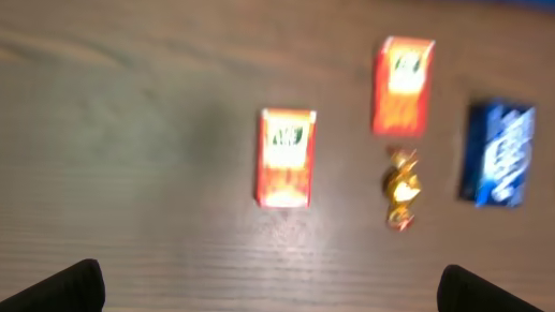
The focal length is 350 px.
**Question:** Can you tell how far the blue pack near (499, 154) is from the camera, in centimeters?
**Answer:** 24.8cm

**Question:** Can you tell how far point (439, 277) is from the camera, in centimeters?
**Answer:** 27.1cm

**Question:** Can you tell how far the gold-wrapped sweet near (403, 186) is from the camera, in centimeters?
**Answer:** 25.4cm

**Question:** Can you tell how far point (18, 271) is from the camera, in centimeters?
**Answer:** 21.3cm

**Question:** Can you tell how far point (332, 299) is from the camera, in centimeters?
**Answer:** 25.5cm

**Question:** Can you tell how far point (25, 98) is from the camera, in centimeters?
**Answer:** 20.9cm

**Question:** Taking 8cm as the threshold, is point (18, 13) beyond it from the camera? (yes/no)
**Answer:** yes

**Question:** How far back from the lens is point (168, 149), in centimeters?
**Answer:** 22.7cm

